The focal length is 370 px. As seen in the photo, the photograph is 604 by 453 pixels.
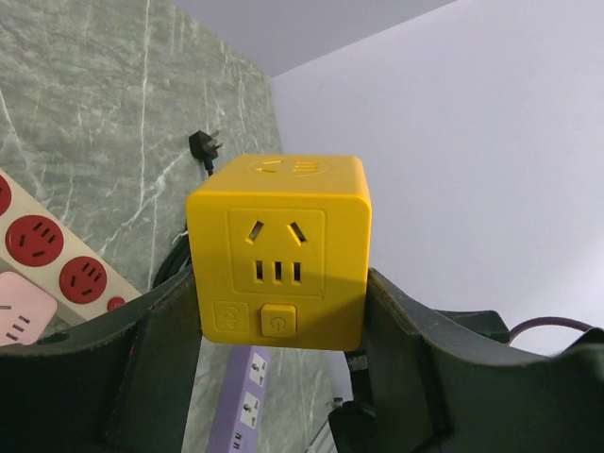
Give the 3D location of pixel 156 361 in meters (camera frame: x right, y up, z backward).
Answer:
(-0.036, -0.033, -0.092)

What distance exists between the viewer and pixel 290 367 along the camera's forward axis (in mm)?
612

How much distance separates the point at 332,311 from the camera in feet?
0.410

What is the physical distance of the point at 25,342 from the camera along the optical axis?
0.242 metres

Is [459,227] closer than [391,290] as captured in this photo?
No

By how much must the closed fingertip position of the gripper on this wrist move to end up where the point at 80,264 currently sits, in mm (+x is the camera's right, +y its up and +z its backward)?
(-164, -10, -133)

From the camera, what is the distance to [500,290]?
644mm

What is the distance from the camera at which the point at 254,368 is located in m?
0.472

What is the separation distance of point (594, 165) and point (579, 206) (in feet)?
0.221

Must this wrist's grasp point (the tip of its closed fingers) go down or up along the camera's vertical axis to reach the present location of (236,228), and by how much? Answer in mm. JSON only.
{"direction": "up", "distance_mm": 18}

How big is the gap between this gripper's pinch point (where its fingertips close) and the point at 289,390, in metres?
0.506

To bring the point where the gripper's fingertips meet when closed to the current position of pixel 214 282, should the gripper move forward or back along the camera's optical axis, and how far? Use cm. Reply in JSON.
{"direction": "back", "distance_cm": 2.5}

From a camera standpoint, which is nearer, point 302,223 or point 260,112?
point 302,223

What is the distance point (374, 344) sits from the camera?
121 millimetres

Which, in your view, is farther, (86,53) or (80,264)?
(86,53)

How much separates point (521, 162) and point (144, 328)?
27.47 inches

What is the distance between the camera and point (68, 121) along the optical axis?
0.336m

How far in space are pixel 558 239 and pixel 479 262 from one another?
12.6 cm

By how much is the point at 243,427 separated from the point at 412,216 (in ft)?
1.532

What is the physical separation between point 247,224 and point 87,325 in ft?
0.165

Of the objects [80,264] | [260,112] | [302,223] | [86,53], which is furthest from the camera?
[260,112]

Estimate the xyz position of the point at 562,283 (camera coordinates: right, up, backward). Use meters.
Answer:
(0.434, -0.091, -0.607)

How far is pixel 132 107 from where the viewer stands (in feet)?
1.353

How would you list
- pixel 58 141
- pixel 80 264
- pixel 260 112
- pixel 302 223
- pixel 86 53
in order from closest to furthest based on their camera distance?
pixel 302 223
pixel 80 264
pixel 58 141
pixel 86 53
pixel 260 112

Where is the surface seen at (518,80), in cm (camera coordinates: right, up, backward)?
(37.4, 25.5, -62.8)

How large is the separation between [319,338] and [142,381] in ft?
0.207

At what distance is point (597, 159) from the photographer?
1.922 feet
